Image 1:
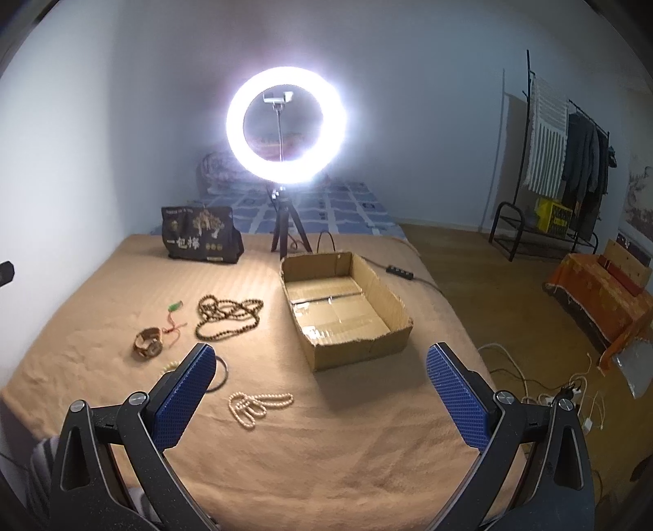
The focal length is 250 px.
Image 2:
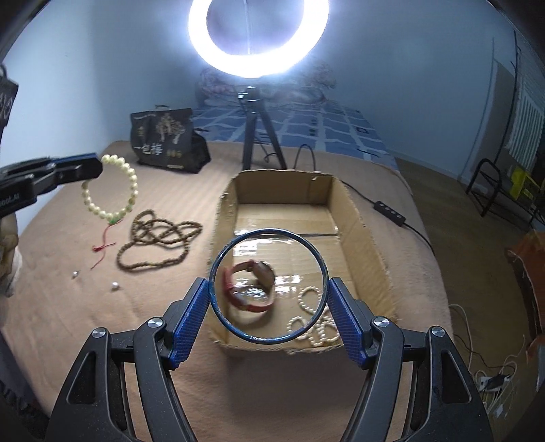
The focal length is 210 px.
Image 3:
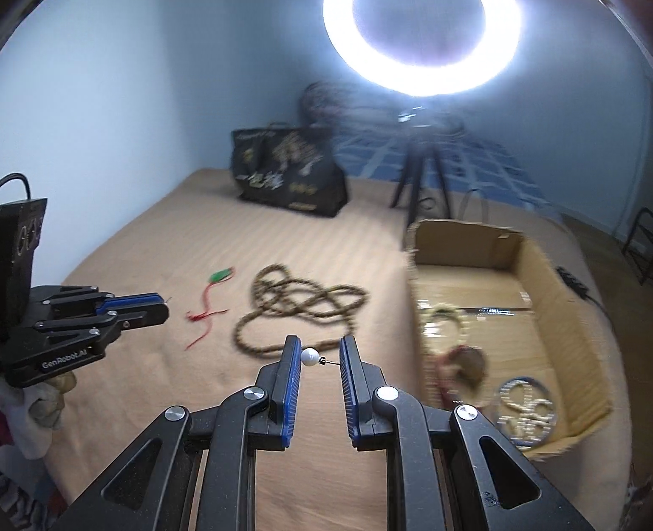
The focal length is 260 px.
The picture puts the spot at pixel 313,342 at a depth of twenty-four centimetres.
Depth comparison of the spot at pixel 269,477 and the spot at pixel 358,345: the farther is the spot at pixel 358,345.
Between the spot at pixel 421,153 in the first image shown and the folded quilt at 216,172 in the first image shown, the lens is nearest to the folded quilt at 216,172 in the first image shown.
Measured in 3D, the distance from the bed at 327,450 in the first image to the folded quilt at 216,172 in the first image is one hundred thirty-four centimetres.
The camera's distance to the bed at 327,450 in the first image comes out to twenty-five centimetres.
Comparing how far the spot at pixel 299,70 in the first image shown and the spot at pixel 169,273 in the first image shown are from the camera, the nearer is the spot at pixel 299,70 in the first image shown.
